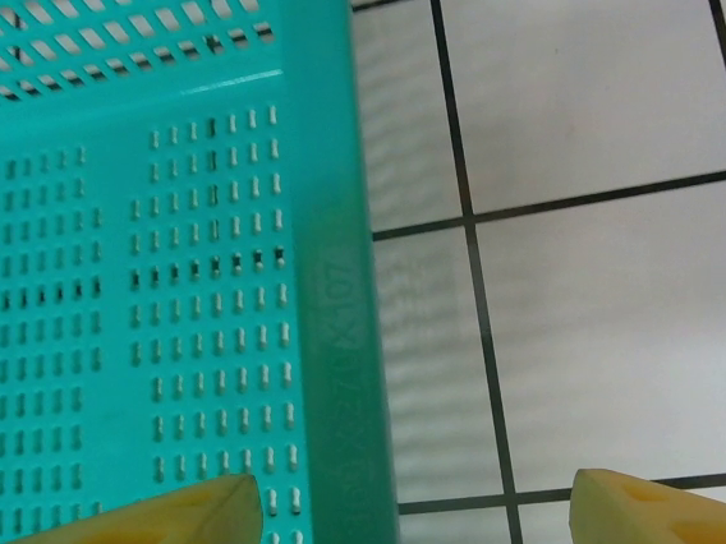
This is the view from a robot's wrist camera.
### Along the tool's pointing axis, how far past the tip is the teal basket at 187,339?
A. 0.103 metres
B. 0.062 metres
A

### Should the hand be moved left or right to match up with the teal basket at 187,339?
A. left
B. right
A

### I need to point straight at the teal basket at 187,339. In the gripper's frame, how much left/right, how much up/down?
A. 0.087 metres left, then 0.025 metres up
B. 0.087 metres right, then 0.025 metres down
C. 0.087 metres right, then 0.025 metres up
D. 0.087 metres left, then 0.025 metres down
D

